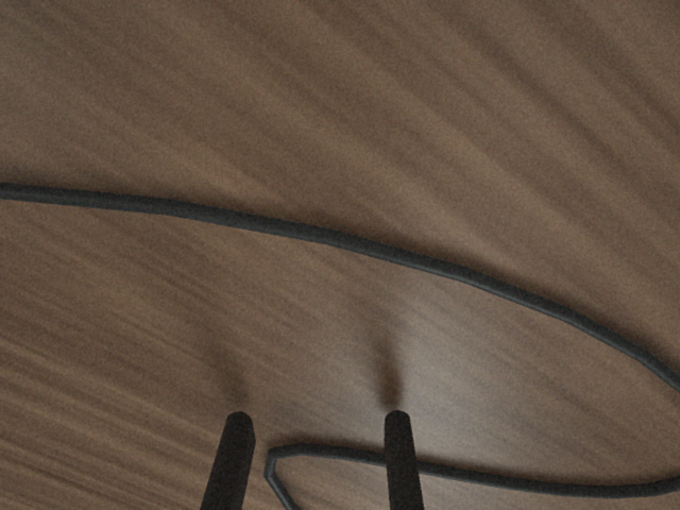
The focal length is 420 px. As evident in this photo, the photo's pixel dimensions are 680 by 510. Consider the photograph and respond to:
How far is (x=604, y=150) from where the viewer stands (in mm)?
85

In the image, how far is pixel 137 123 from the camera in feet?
0.28

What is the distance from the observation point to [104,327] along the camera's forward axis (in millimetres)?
113

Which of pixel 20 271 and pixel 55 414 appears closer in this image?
pixel 20 271

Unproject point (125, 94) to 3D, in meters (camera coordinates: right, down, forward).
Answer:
(-0.042, -0.032, 0.083)

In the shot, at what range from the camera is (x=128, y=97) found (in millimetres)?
83

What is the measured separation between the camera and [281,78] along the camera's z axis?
8.1cm

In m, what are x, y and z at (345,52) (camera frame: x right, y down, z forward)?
(0.001, -0.038, 0.078)

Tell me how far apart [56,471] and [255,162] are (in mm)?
138

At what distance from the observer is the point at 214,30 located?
0.08 meters

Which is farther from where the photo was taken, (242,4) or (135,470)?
(135,470)

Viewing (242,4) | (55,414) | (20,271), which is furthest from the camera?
(55,414)

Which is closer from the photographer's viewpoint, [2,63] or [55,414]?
[2,63]

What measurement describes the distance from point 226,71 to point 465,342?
86 millimetres

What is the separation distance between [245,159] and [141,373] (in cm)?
7.4

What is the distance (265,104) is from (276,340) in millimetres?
61

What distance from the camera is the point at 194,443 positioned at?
0.446 ft

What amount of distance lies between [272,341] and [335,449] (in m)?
0.04

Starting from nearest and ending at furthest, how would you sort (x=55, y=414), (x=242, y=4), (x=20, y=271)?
1. (x=242, y=4)
2. (x=20, y=271)
3. (x=55, y=414)

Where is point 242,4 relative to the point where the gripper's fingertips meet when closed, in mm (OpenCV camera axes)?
(-11, -94, -47)

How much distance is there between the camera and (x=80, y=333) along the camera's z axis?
11.5 centimetres

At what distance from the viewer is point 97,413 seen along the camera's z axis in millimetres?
131

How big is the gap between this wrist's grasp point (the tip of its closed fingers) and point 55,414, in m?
0.08

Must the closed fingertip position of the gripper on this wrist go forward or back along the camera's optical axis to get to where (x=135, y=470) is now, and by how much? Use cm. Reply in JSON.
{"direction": "forward", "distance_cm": 2.3}

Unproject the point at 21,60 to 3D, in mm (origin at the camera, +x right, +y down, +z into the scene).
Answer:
(-61, -38, 81)
